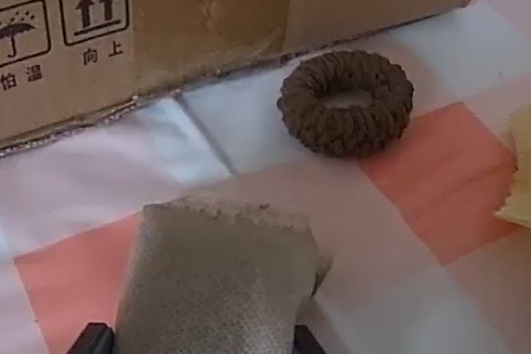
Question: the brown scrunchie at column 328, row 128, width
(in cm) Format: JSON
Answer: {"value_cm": 4.4}

